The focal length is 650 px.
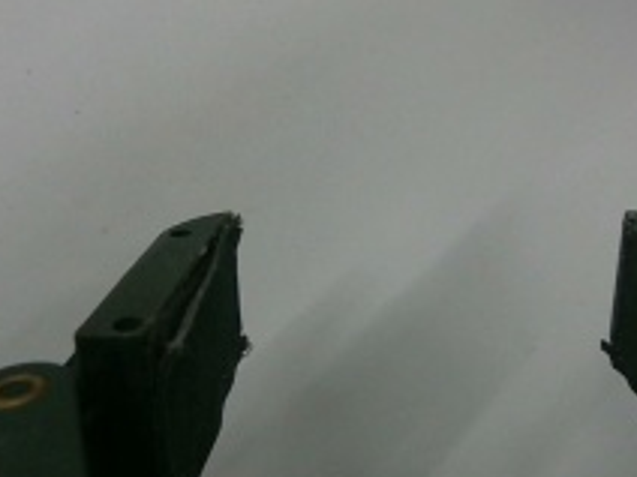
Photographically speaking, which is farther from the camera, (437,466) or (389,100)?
(389,100)

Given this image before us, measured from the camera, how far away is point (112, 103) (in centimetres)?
15.7

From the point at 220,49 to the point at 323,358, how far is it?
0.081 meters

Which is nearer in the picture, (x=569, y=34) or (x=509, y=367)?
(x=509, y=367)

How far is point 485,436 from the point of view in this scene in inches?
5.06

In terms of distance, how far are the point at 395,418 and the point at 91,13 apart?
0.123 meters

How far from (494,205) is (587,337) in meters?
0.035

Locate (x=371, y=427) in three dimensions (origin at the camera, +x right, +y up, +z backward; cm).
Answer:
(1.1, -3.7, -13.0)

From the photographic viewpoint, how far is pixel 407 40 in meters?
0.164

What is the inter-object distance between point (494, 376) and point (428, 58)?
0.263 feet

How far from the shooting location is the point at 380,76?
16.0cm

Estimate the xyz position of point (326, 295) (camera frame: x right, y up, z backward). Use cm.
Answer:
(0.2, -1.2, -14.0)

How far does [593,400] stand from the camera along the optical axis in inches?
5.14

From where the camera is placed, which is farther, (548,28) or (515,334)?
(548,28)

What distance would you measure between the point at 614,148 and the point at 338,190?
0.068 metres

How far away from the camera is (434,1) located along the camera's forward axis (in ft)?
0.555

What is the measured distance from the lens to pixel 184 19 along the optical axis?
6.56 inches

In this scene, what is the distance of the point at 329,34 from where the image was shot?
0.165m

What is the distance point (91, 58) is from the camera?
0.532 feet

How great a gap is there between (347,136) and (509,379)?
66 mm

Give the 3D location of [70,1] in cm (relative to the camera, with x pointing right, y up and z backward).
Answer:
(-6.3, 6.0, -16.9)
